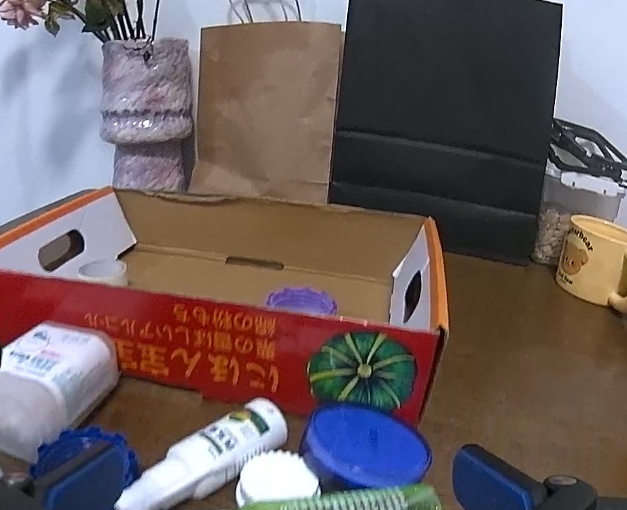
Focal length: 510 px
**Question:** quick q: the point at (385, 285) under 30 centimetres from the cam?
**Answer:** No.

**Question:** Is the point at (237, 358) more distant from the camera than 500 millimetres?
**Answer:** No.

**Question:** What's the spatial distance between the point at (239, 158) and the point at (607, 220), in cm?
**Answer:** 50 centimetres.

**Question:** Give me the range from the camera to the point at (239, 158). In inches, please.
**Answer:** 27 inches.

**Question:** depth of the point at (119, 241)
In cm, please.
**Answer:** 50 centimetres.

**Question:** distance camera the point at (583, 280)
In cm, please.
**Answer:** 51 centimetres.

